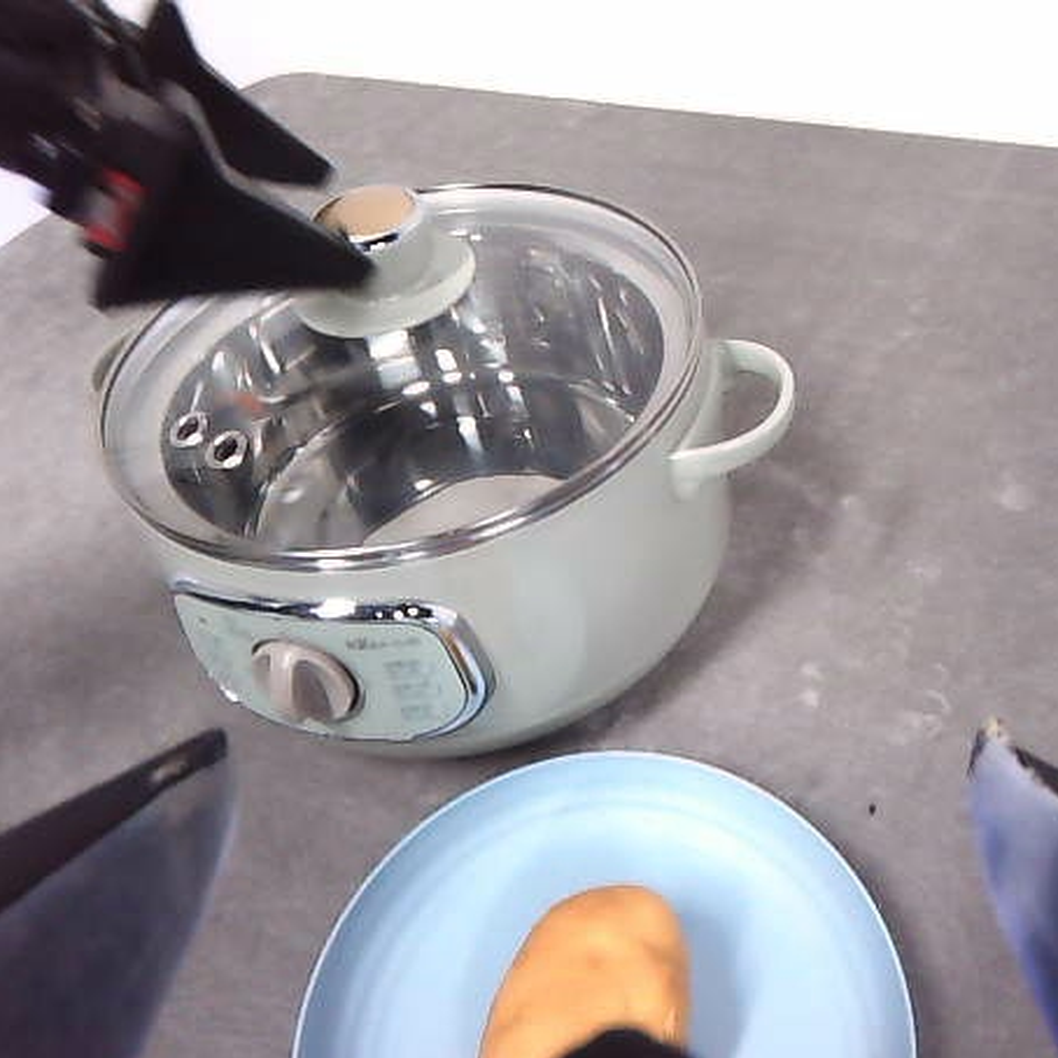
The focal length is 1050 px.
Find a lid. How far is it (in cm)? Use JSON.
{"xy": [413, 413], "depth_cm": 51.0}
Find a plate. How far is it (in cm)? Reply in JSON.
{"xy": [802, 1019], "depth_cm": 35.3}
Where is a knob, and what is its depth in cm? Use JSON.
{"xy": [304, 681], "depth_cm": 37.0}
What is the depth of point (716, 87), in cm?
78.7
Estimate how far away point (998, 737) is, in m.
0.42
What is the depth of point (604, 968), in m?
0.32
